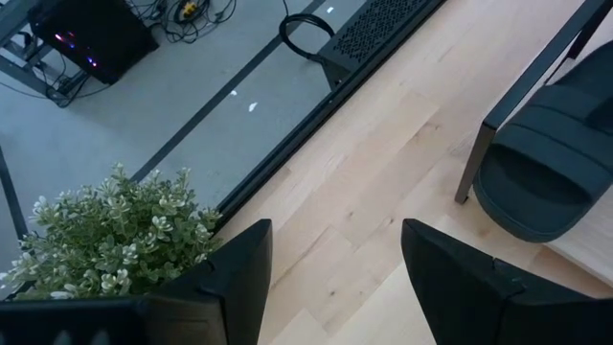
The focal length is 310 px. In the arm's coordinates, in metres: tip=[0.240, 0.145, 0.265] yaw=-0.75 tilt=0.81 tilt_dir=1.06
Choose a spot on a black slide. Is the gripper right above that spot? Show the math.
Black slide: pixel (543, 177)
Going straight down, the gripper lands at: (377, 289)
Gap right in the picture ≈ 0.158 m
Gap up in the picture ≈ 0.083 m
Picture right, in the arm's axes = (cos(yaw), sin(yaw)) = (cos(-0.75), sin(-0.75)) = (0.732, -0.682)
Picture up, in the arm's axes = (-sin(yaw), cos(yaw)) = (0.682, 0.732)
Move = gap right · picture right + gap up · picture up = 0.158 · (0.732, -0.682) + 0.083 · (0.682, 0.732) = (0.172, -0.047) m
Goal = tip + move = (0.240, 0.145) + (0.172, -0.047) = (0.412, 0.098) m
Distance to move = √(0.172² + (-0.047)²) = 0.178 m
Lined up (within 0.02 m)? 0.178 ≥ 0.02, so no
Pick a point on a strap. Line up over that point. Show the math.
Strap: pixel (515, 138)
Going straight down, the gripper lands at: (377, 289)
Gap right in the picture ≈ 0.142 m
Gap up in the picture ≈ 0.122 m
Picture right, in the arm's axes = (cos(yaw), sin(yaw)) = (cos(-0.75), sin(-0.75)) = (0.732, -0.682)
Picture up, in the arm's axes = (-sin(yaw), cos(yaw)) = (0.682, 0.732)
Move = gap right · picture right + gap up · picture up = 0.142 · (0.732, -0.682) + 0.122 · (0.682, 0.732) = (0.187, -0.008) m
Goal = tip + move = (0.240, 0.145) + (0.187, -0.008) = (0.427, 0.137) m
Distance to move = √(0.187² + (-0.008)²) = 0.187 m
Lined up to begin with (within 0.02 m)? 0.187 ≥ 0.02, so no
